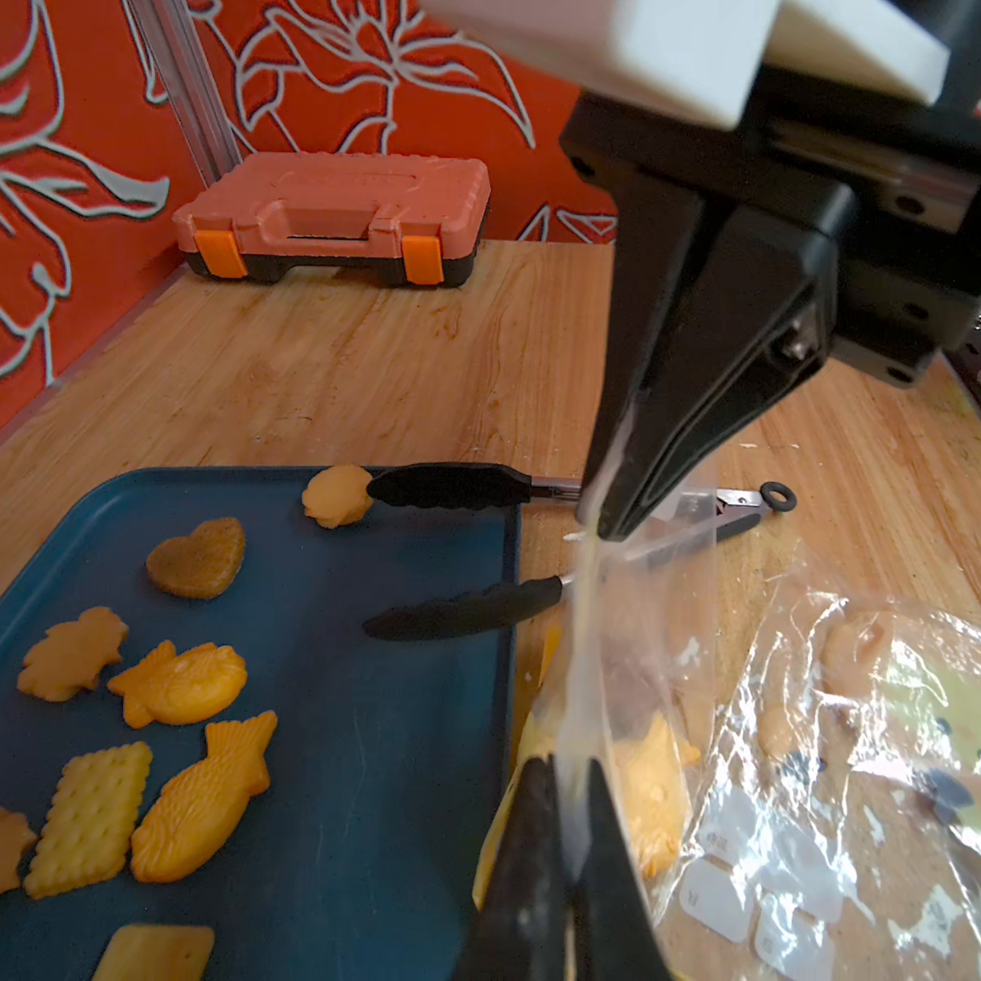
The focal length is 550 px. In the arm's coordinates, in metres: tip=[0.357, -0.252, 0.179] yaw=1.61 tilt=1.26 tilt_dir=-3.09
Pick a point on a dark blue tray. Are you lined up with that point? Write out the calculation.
Dark blue tray: pixel (335, 884)
Spot straight below the gripper: (572, 784)
Offset right in the picture ≈ -0.097 m
Offset up in the picture ≈ 0.014 m (measured parallel to the ground, though from here the point appears below the landing spot)
Picture right, in the arm's axes = (cos(yaw), sin(yaw)) = (cos(1.61), sin(1.61)) = (-0.039, 0.999)
Picture up, in the arm's axes = (-sin(yaw), cos(yaw)) = (-0.999, -0.039)
Move = offset right × picture right + offset up × picture up = -0.097 × (-0.039, 0.999) + 0.014 × (-0.999, -0.039) = (-0.010, -0.097) m
Target = tip + move = (0.357, -0.252) + (-0.010, -0.097) = (0.347, -0.349) m
Length of the move = √((-0.010)² + (-0.097)²) = 0.098 m
Lined up (within 0.02 m)? 0.098 ≥ 0.02, so no
